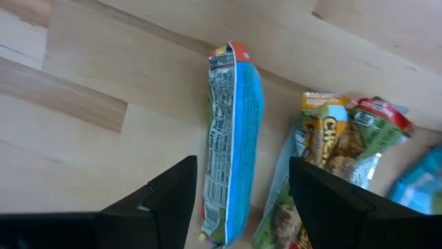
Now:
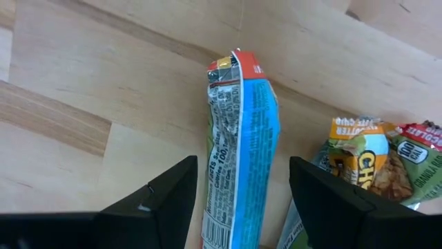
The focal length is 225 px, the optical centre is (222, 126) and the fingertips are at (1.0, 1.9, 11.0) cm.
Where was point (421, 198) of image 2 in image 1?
[371, 152]
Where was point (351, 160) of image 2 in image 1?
[318, 123]
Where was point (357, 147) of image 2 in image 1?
[322, 113]
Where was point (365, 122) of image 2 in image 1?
[328, 95]
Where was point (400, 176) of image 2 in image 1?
[357, 137]
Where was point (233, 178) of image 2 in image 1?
[230, 142]
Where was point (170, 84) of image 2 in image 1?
[176, 69]
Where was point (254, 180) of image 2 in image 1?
[246, 141]
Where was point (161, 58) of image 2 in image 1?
[168, 49]
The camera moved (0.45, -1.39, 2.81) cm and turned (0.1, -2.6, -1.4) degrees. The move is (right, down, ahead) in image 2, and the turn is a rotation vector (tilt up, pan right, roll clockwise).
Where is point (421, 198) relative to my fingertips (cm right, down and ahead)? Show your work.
In image 1: (371, 152)
Lens distortion: small
Without the rotation = (371, 152) rotated by (-0.1, 2.6, 1.4) degrees = (385, 157)
Disparity in y = 157 - 198 = -41 px
Pixels from centre = 157 - 126 = 31 px
Depth = (focal length * move down - pixels from centre * move ahead) / disparity = (225 * (-1.39) - 31 * 2.81) / (-41) = (-312.75 - 87.11) / (-41) = -399.86 / (-41) = 9.8 cm
Right of the camera: about 8.8 cm
Down from the camera: about 3.1 cm
Offset = (right, down, depth) - fingertips = (8.8, 3.1, 9.8) - (1.0, 1.9, 11.0) = (7.8, 1.2, -1.2) cm
Between the fingers? no
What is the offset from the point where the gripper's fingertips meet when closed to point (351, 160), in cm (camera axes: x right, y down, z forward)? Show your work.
In image 1: (318, 123)
Lens distortion: small
Without the rotation = (318, 123) rotated by (-0.1, 2.6, 1.4) degrees = (330, 126)
Disparity in y = 126 - 160 = -34 px
Pixels from centre = 126 - 126 = 0 px
Depth = (focal length * move down - pixels from centre * move ahead) / disparity = (225 * (-1.39) - 0 * 2.81) / (-34) = (-312.75 - 0) / (-34) = -312.75 / (-34) = 9.2 cm
Right of the camera = (x - centre x) * depth / focal length = (351 - 222) * 9.2 / 225 = 5.3 cm
Down from the camera = (y - centre y) * depth / focal length = (160 - 126) * 9.2 / 225 = 1.4 cm
Offset = (right, down, depth) - fingertips = (5.3, 1.4, 9.2) - (1.0, 1.9, 11.0) = (4.3, -0.5, -1.8) cm
Between the fingers? maybe
